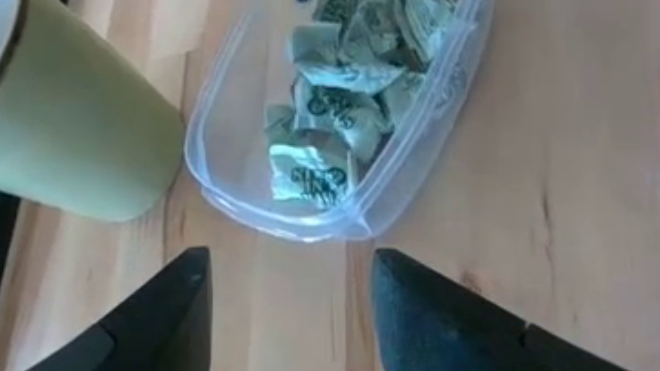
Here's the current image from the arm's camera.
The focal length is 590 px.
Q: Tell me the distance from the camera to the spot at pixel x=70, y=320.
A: 298 mm
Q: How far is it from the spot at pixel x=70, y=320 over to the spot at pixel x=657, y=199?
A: 267 mm
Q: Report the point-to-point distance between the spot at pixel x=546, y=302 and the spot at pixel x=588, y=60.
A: 90 mm
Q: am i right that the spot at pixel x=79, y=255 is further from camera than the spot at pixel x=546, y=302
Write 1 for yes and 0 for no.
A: 1
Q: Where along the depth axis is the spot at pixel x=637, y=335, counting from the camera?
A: 192 mm
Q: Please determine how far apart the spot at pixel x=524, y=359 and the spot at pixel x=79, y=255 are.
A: 293 mm
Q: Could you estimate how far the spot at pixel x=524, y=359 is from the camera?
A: 70 mm
